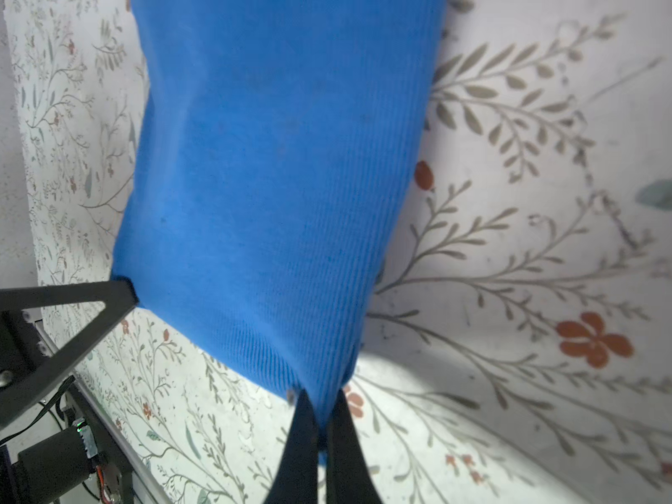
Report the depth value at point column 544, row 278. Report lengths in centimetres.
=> The distance between the lens and point column 544, row 278 is 8.3 cm.
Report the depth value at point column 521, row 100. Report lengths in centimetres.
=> The distance between the lens and point column 521, row 100 is 8.0 cm.
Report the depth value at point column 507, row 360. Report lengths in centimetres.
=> The distance between the lens and point column 507, row 360 is 9.1 cm.
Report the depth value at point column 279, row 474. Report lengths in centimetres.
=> The distance between the lens and point column 279, row 474 is 6.2 cm.
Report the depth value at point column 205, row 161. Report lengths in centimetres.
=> The distance between the lens and point column 205, row 161 is 11.9 cm.
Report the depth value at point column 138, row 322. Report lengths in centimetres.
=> The distance between the lens and point column 138, row 322 is 24.3 cm.
